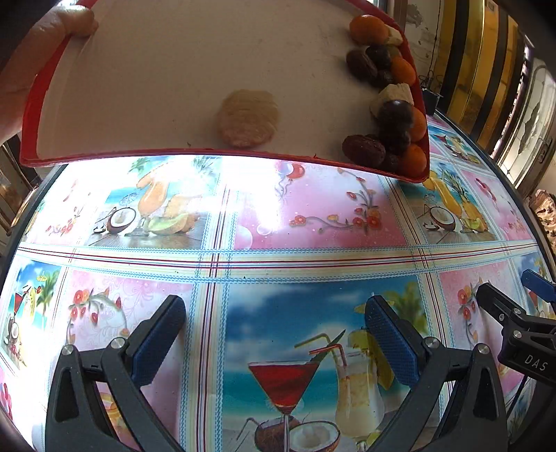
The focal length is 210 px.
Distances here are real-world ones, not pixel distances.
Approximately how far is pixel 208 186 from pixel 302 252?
0.310 feet

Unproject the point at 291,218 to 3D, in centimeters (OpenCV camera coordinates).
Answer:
(1.1, -1.1, 14.5)

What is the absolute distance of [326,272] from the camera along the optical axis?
121 millimetres

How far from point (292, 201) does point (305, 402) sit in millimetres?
128

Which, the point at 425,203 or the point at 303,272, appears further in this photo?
the point at 425,203

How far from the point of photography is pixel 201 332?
0.099 metres

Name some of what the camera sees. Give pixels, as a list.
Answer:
- red tray (139,69)

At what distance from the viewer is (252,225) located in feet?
0.463

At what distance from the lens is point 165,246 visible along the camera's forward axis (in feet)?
0.431

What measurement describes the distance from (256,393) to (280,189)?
13.7cm

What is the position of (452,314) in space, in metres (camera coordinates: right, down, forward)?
(0.118, 0.053, 0.100)

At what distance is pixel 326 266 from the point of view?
12.4 cm

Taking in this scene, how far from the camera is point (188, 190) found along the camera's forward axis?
6.42 inches

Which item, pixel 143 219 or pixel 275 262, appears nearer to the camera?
pixel 275 262

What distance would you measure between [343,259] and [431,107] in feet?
1.549

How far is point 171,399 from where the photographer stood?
0.248 ft

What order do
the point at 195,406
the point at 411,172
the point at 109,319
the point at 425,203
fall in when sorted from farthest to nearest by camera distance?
the point at 425,203 > the point at 411,172 > the point at 109,319 > the point at 195,406

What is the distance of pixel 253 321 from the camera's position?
0.342ft
